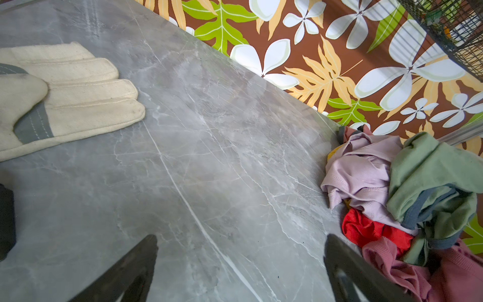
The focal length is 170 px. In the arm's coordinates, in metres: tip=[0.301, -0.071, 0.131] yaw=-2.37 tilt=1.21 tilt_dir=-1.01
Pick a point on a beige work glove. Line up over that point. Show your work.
Beige work glove: pixel (66, 100)
Spot straight below the gripper: (183, 272)
Offset right in the image ≈ -0.171 m
Offset up in the image ≈ 0.150 m
Image right, in the arm's axes = (cos(yaw), sin(yaw)) = (cos(-2.37), sin(-2.37)) = (-0.717, -0.697)
Image up, in the arm's axes = (-sin(yaw), cos(yaw)) = (0.697, -0.717)
Move = offset right * image right + offset up * image up = -0.171 * (-0.717, -0.697) + 0.150 * (0.697, -0.717) = (0.227, 0.012) m
Target = tip + move = (0.301, -0.071) + (0.227, 0.012) = (0.528, -0.059) m
Length of the move = sqrt(0.227^2 + 0.012^2) = 0.227 m
Already lined up (within 0.02 m)? 0.227 >= 0.02, so no
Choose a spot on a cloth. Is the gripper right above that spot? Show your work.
Cloth: pixel (356, 178)
Spot straight below the gripper: (183, 272)
Offset right in the image ≈ 0.277 m
Offset up in the image ≈ 0.140 m
Image right, in the arm's axes = (cos(yaw), sin(yaw)) = (cos(-2.37), sin(-2.37)) = (-0.717, -0.697)
Image up, in the arm's axes = (-sin(yaw), cos(yaw)) = (0.697, -0.717)
Move = offset right * image right + offset up * image up = 0.277 * (-0.717, -0.697) + 0.140 * (0.697, -0.717) = (-0.101, -0.293) m
Target = tip + move = (0.301, -0.071) + (-0.101, -0.293) = (0.200, -0.364) m
Length of the move = sqrt((-0.101)^2 + (-0.293)^2) = 0.310 m
Lined up (within 0.02 m)? 0.310 >= 0.02, so no
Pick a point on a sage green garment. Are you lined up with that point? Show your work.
Sage green garment: pixel (430, 164)
Spot straight below the gripper: (183, 272)
Offset right in the image ≈ 0.361 m
Offset up in the image ≈ 0.145 m
Image right, in the arm's axes = (cos(yaw), sin(yaw)) = (cos(-2.37), sin(-2.37)) = (-0.717, -0.697)
Image up, in the arm's axes = (-sin(yaw), cos(yaw)) = (0.697, -0.717)
Move = offset right * image right + offset up * image up = 0.361 * (-0.717, -0.697) + 0.145 * (0.697, -0.717) = (-0.158, -0.356) m
Target = tip + move = (0.301, -0.071) + (-0.158, -0.356) = (0.143, -0.427) m
Length of the move = sqrt((-0.158)^2 + (-0.356)^2) = 0.389 m
Lined up (within 0.02 m)? 0.389 >= 0.02, so no
